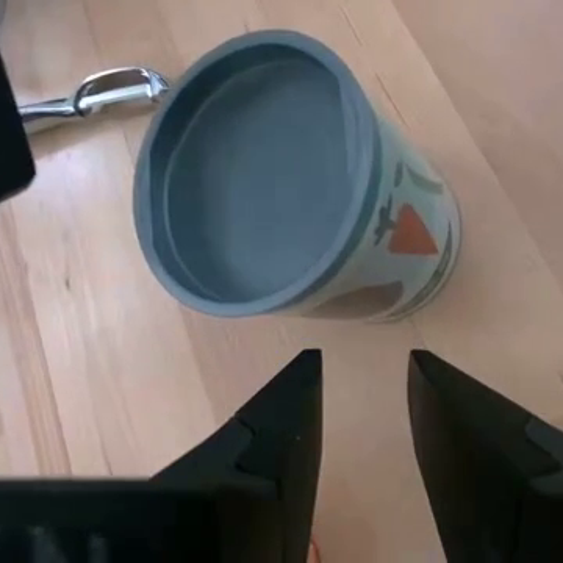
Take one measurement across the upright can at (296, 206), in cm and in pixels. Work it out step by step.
True size ≈ 5.8 cm
Opposite edges: (295, 313), (300, 33)
Size in the image = √((300 − 295)² + (313 − 33)²) = 280 px
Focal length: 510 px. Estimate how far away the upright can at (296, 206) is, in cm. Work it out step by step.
Distance from the camera = focal length × true size / size in the image = 510 × 5.8 / 280 = 10.6 cm
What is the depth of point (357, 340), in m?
0.185
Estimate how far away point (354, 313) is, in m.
0.134
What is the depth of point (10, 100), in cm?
7.7
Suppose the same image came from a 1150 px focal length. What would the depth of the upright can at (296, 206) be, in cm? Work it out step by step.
Distance from the camera = focal length × true size / size in the image = 1150 × 5.8 / 280 = 23.8 cm
